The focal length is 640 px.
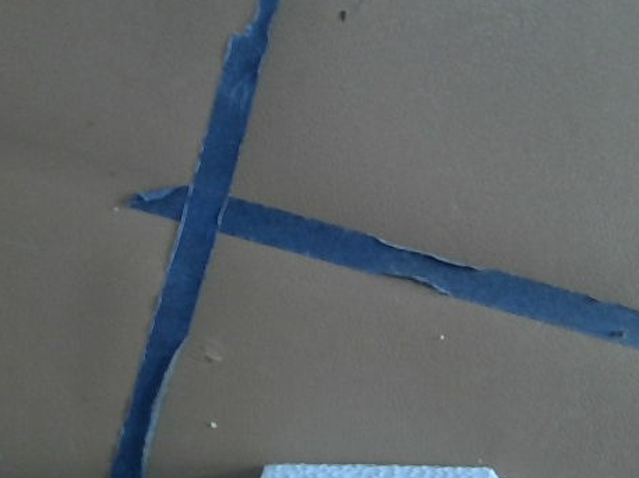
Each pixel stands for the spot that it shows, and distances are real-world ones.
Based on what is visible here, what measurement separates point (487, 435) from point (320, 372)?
47 millimetres

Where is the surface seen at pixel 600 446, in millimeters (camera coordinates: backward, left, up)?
(-164, -74, -55)

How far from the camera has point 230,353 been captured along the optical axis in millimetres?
168

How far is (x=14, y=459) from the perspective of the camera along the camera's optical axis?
0.556ft

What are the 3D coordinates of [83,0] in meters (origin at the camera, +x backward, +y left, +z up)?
(-0.171, 0.061, 0.061)

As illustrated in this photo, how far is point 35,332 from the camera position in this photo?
0.17 m

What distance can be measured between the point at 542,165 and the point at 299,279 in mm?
70

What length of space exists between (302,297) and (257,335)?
0.01 m

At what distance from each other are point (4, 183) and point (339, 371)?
0.10 metres

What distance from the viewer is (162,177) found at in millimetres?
170

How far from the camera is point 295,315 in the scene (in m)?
0.17

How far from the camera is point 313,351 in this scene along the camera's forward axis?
167 mm

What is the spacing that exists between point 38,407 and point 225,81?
3.86 inches

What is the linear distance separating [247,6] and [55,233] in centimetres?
7.7

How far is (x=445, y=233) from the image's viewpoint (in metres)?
0.17

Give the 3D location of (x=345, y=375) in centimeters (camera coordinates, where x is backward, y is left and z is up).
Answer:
(-16.7, -0.7, -3.6)

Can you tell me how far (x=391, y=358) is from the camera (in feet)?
0.55

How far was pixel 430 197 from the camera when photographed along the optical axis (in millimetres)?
167
